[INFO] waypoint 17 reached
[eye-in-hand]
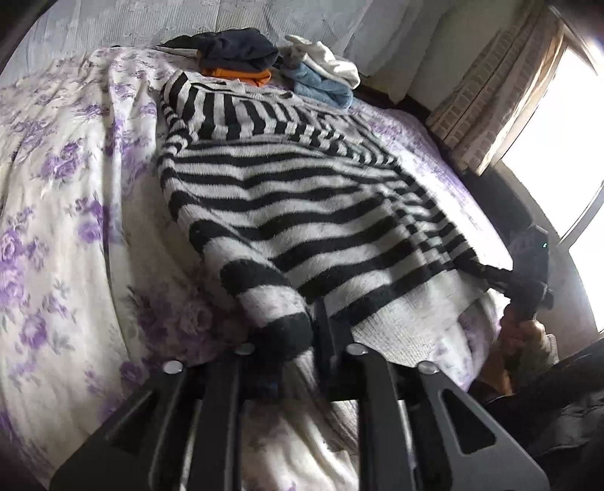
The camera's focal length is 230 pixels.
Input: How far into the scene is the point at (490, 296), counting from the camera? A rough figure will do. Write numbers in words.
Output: nine inches
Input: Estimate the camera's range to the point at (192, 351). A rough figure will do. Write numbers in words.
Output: four inches
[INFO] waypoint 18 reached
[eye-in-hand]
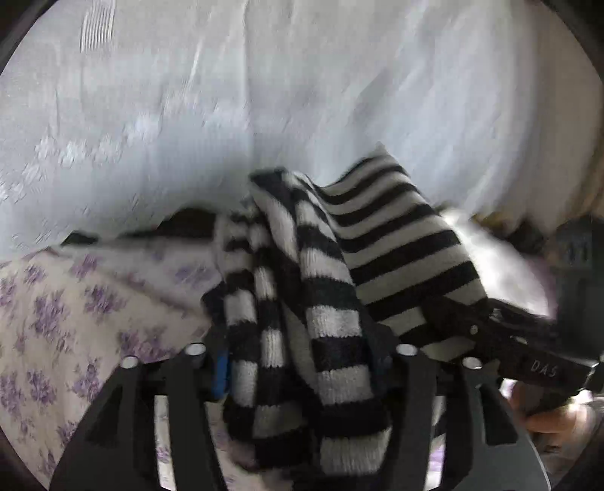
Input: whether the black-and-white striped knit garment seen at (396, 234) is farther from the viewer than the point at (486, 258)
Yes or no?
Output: no
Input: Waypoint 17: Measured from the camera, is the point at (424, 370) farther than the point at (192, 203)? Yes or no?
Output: no
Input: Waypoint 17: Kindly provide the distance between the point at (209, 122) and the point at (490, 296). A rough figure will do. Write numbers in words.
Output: sixteen inches
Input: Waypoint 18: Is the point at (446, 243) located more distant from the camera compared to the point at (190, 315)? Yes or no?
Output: no
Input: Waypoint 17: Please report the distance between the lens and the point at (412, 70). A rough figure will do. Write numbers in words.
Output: thirty inches
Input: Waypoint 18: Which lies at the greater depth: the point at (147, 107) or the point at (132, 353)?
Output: the point at (147, 107)
